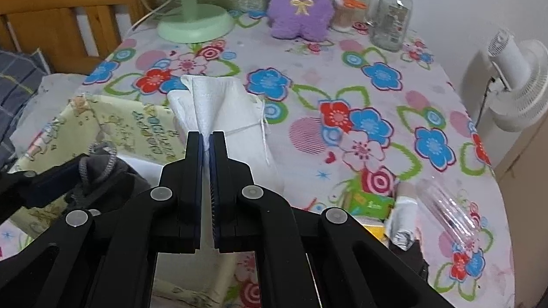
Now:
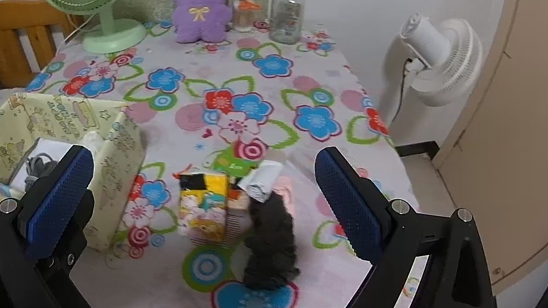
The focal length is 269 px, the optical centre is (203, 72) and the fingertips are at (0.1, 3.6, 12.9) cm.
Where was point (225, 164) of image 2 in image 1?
[363, 202]
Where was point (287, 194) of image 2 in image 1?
[419, 235]
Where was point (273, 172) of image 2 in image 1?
[412, 212]
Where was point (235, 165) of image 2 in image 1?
[373, 204]
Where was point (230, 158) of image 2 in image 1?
[362, 192]
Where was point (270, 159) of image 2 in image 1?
[405, 195]
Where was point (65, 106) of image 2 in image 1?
[160, 120]
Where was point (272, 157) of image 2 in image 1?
[405, 192]
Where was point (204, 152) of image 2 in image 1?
[330, 182]
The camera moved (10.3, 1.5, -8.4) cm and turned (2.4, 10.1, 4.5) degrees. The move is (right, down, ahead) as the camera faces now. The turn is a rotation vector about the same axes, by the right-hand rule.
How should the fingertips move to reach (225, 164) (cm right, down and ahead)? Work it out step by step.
In image 1: (363, 202)
Lens distortion: too large to triangulate
Estimated depth: about 31.3 cm
Right of the camera: about 2.7 cm
Down from the camera: about 11.2 cm
Offset = (right, down, depth) - fingertips = (2.7, 11.2, 31.3) - (0.1, 3.6, 12.9) = (2.6, 7.6, 18.4) cm
Would the fingertips close on that exact spot? no
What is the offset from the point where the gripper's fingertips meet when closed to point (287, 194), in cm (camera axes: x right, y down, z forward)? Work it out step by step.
In image 1: (419, 235)
Lens distortion: too large to triangulate
Estimated depth: about 28.7 cm
Right of the camera: about 10.1 cm
Down from the camera: about 14.6 cm
Offset = (right, down, depth) - fingertips = (10.1, 14.6, 28.7) - (0.1, 3.6, 12.9) = (10.0, 11.0, 15.8) cm
Would the fingertips close on that exact spot? no
